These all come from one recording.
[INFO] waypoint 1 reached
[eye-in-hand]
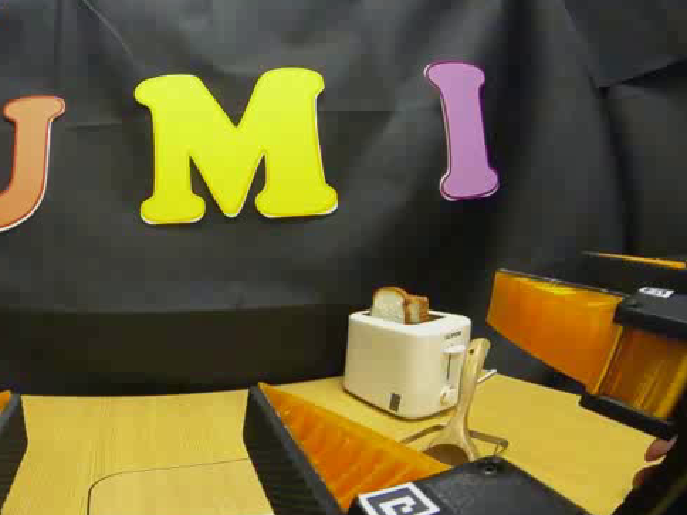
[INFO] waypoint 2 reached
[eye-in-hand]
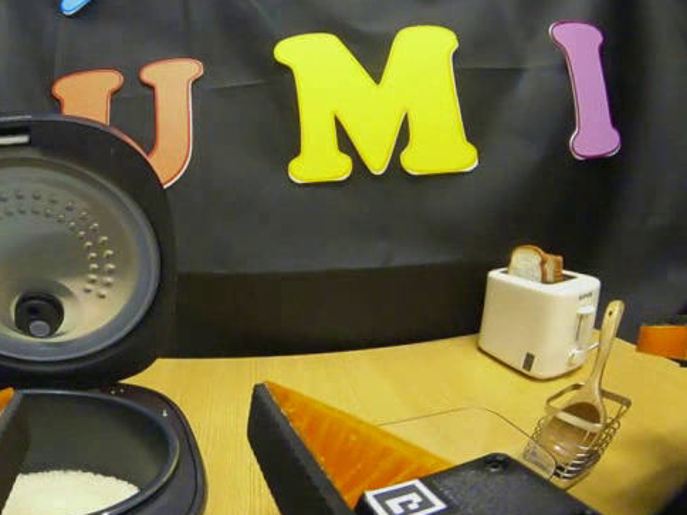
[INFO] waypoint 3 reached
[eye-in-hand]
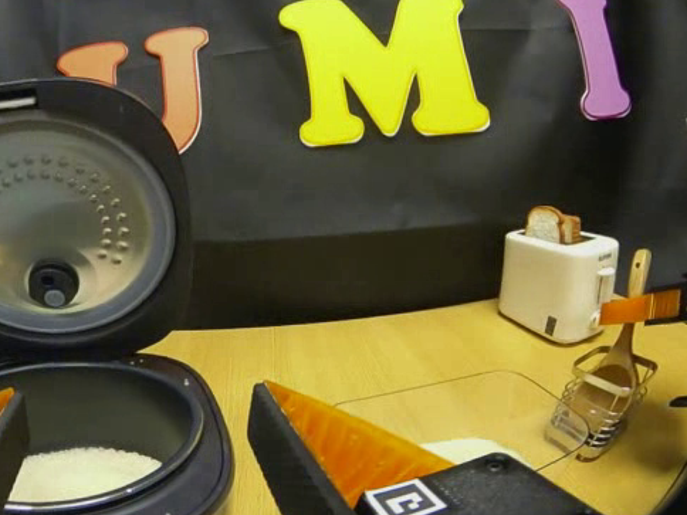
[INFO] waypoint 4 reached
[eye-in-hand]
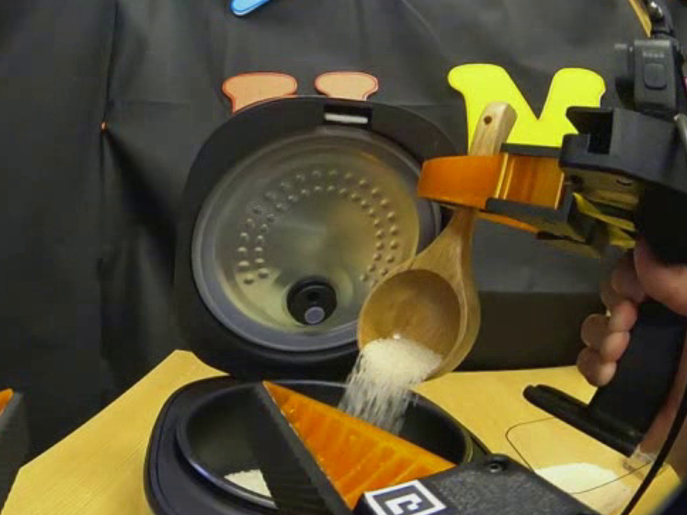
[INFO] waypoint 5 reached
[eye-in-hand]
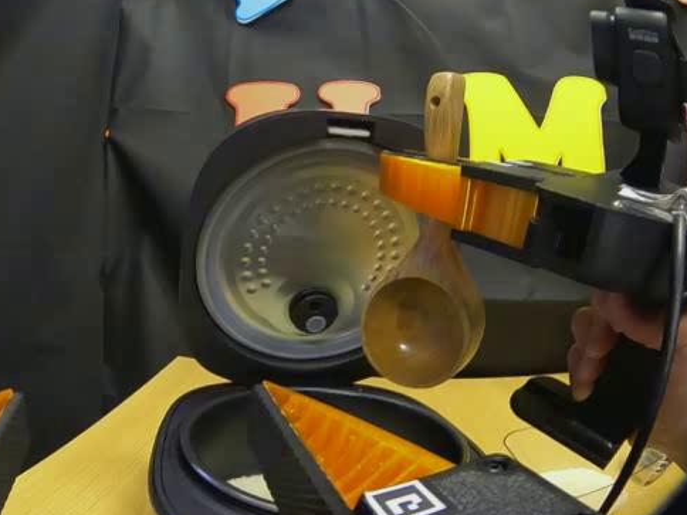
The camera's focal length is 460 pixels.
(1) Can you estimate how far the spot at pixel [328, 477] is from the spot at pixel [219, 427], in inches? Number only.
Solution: 8.9
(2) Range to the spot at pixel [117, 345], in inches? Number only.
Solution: 34.5
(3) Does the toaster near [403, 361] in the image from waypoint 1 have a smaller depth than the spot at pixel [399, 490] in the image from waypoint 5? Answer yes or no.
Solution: No.
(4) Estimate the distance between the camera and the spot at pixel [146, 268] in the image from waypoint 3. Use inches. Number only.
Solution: 12.1
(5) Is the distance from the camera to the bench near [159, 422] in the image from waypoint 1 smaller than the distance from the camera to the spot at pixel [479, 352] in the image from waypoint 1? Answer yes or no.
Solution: No.
